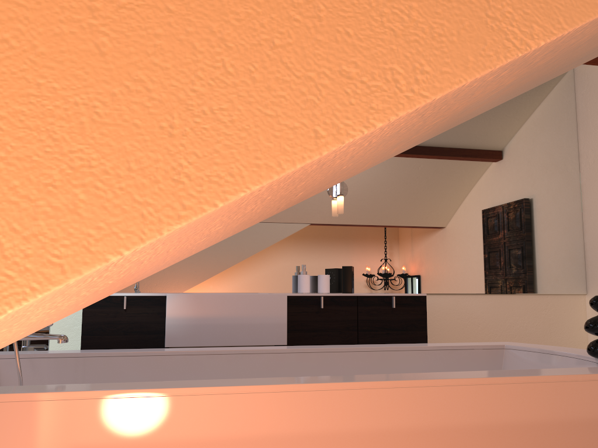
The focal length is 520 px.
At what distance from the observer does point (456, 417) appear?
4.19ft

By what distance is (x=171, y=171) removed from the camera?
0.31 m

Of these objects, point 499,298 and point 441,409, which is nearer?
point 441,409

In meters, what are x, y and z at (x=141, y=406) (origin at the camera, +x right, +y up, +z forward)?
(-0.35, -0.36, 1.14)

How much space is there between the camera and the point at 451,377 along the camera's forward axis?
129 centimetres

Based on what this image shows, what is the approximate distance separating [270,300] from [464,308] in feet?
4.70

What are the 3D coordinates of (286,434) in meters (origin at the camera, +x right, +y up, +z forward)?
(-0.03, -0.44, 1.20)

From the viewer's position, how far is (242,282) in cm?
314

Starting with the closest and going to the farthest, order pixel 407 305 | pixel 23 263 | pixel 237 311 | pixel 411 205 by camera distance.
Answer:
pixel 23 263 < pixel 237 311 < pixel 407 305 < pixel 411 205

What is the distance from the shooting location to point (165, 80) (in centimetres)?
32

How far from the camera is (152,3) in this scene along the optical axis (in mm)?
325

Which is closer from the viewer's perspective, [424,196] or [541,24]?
[541,24]

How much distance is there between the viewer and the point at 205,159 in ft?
1.04

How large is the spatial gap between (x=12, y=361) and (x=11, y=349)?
2.42 metres

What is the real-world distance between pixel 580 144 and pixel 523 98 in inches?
20.8

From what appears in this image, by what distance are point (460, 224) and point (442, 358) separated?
1.63 metres

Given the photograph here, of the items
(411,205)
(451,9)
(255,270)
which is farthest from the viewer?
(411,205)

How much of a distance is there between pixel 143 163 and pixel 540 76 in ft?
2.11

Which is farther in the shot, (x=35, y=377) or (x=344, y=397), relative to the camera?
(x=35, y=377)

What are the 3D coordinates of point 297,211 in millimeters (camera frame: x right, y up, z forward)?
(-9, 209, 3249)

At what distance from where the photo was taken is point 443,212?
3440 mm

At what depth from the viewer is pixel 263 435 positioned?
1.19 m

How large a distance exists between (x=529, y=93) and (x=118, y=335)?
125 inches
